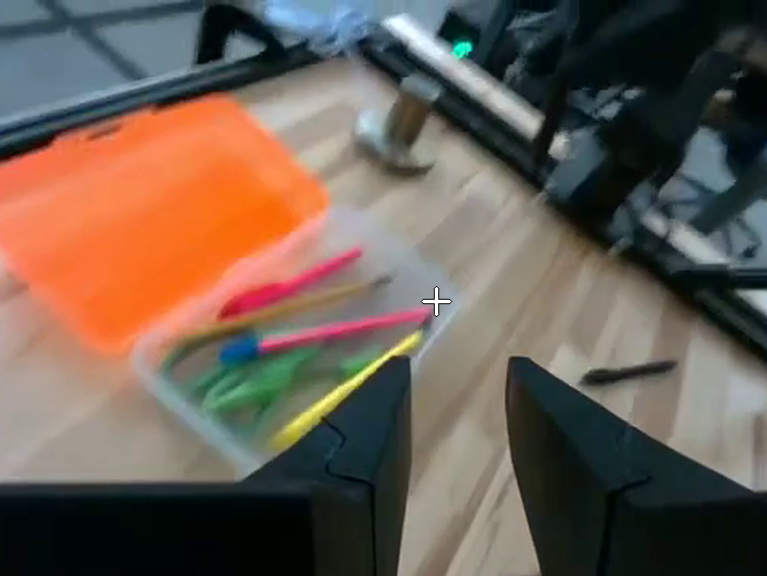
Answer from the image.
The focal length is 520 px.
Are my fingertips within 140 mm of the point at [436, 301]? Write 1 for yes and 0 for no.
0
